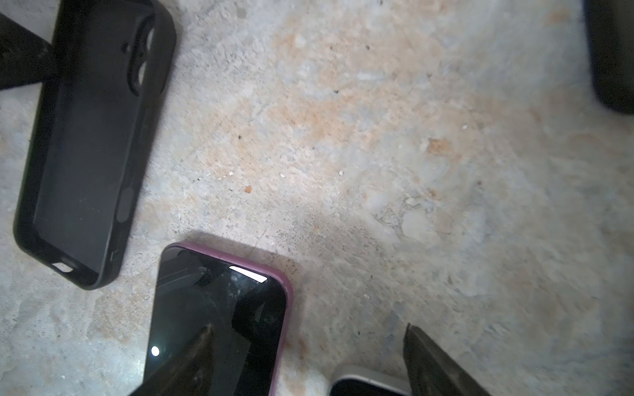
To centre the case at (92, 147) by extending the frame, which side should I extend, left or right?
left
Suppose the robot wants the case at (92, 147) dead centre in its view. Should it rotate the camera left or right?
left
